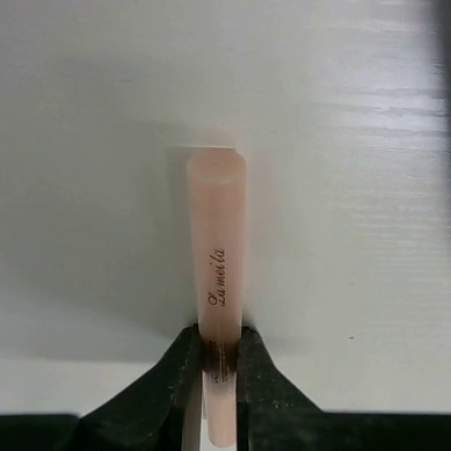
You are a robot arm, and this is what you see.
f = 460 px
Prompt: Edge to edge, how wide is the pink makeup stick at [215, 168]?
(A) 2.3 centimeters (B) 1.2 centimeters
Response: B

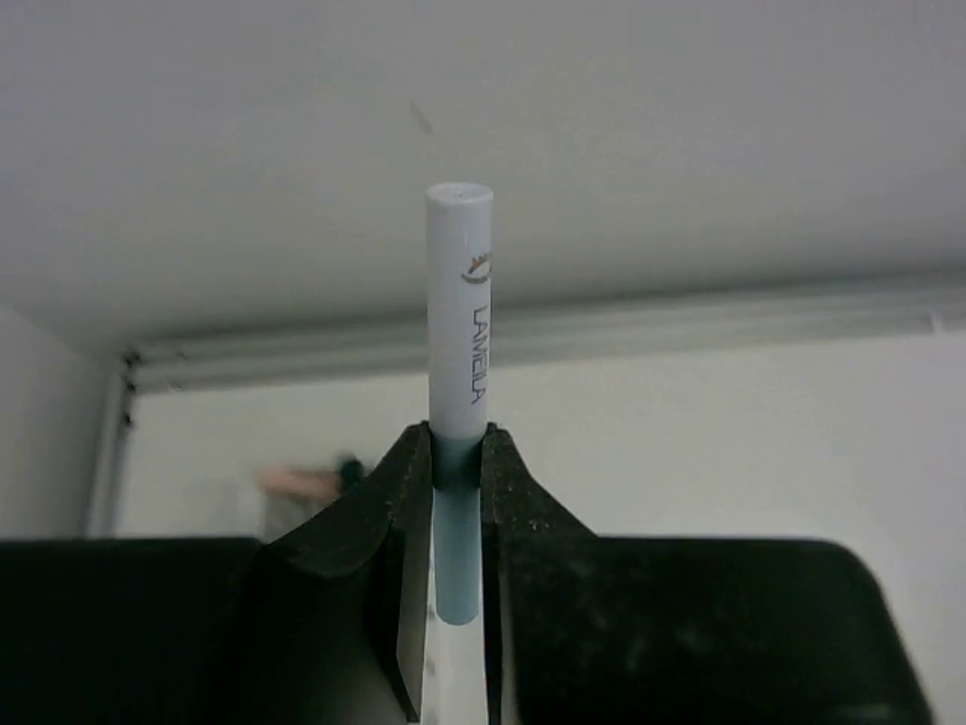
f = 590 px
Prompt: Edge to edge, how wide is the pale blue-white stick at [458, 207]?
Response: 1.2 centimeters

